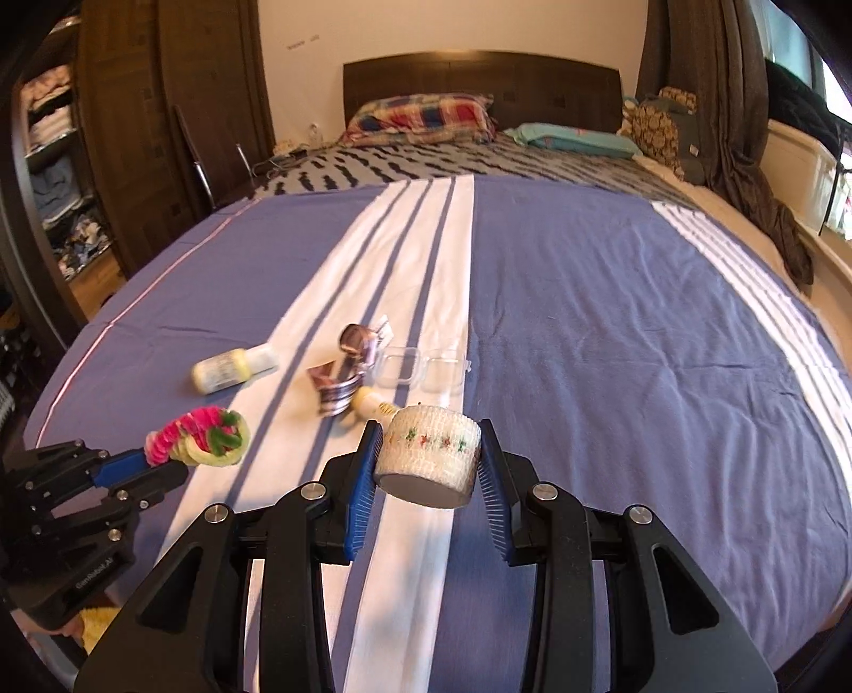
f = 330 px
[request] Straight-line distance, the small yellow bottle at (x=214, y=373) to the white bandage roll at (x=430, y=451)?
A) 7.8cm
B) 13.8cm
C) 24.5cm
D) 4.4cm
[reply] C) 24.5cm
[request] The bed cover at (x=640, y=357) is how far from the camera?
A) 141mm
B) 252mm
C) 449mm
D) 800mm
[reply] B) 252mm
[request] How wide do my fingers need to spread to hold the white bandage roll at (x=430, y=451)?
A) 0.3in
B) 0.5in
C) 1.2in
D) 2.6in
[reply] C) 1.2in
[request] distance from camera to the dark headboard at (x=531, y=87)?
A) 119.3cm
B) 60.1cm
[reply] A) 119.3cm
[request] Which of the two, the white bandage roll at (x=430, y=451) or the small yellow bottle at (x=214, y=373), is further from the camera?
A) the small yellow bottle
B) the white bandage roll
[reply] A) the small yellow bottle
